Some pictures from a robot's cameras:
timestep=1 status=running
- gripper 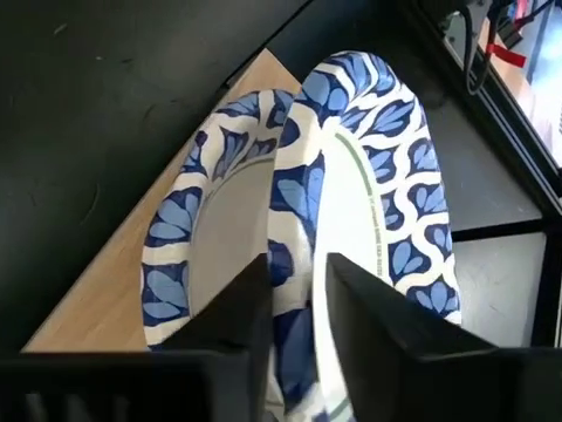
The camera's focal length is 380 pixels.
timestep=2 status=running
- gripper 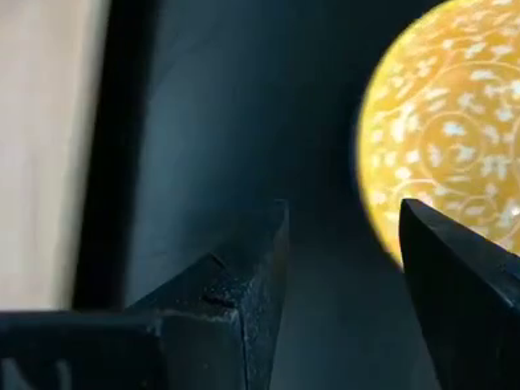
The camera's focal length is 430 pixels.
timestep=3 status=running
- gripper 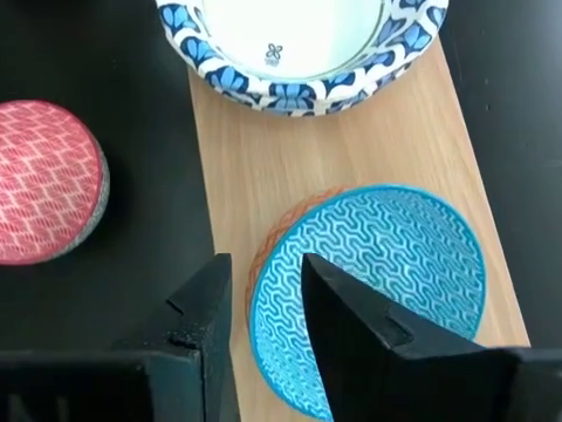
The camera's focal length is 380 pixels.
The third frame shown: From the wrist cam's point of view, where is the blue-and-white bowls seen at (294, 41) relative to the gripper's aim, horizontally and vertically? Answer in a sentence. The sideways and vertical offset from the gripper's axis to the blue-and-white bowls seen at (294, 41) is 2.7 centimeters right and 7.3 centimeters up.
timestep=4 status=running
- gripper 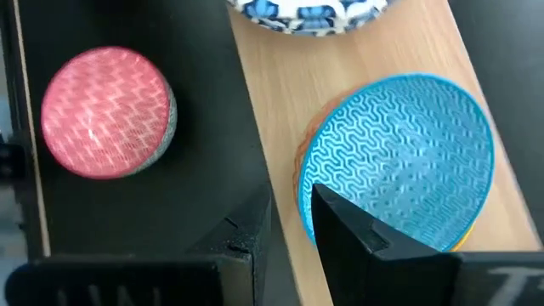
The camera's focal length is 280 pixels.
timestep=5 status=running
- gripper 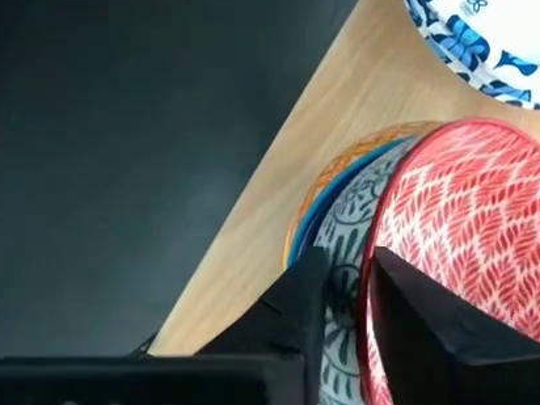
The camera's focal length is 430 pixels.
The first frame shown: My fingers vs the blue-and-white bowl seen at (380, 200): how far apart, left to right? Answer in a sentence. The lateral offset of the blue-and-white bowl seen at (380, 200) from the gripper fingertips is 3.8 centimeters right.
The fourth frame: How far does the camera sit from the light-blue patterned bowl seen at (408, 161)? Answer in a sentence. The camera sees the light-blue patterned bowl seen at (408, 161) at a depth of 19.9 centimeters.
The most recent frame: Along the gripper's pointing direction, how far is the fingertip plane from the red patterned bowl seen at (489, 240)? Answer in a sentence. The red patterned bowl seen at (489, 240) lies ahead of the gripper tips, along the gripper axis, by 4.6 centimeters.
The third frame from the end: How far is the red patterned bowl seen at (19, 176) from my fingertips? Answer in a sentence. The separation between the fingertips and the red patterned bowl seen at (19, 176) measures 28.5 centimeters.
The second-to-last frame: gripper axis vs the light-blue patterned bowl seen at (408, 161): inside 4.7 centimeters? no
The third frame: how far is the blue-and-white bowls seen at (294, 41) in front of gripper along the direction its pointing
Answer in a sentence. Along the tool axis, the blue-and-white bowls seen at (294, 41) sit beyond the tool tip by 19.5 centimeters.
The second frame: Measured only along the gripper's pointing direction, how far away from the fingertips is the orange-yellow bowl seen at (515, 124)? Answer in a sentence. Looking down the gripper's axis, the fingertips are behind the orange-yellow bowl seen at (515, 124) by 10.5 centimeters.
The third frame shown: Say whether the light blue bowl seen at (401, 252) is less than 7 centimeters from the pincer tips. no
